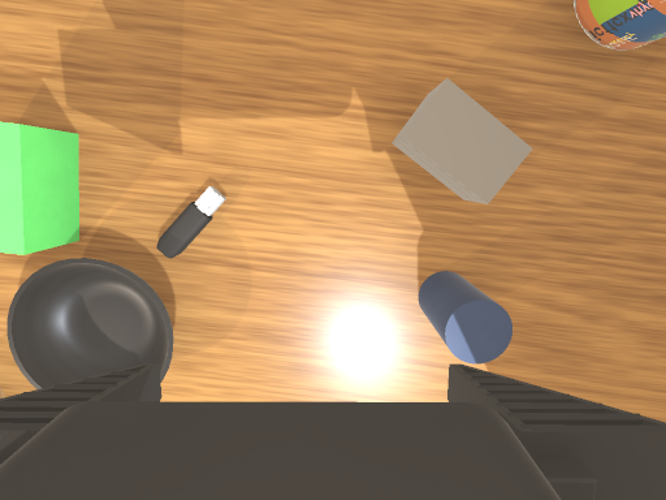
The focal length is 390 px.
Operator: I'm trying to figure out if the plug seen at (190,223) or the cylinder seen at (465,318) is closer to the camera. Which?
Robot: the cylinder
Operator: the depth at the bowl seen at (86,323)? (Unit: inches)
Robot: 10.4 in
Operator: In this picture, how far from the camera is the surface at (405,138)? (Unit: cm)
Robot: 21.0 cm
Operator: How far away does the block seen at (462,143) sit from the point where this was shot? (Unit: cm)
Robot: 21.1 cm
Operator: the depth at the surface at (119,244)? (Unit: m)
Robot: 0.259 m
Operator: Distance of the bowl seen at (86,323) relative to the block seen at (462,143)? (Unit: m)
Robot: 0.263 m
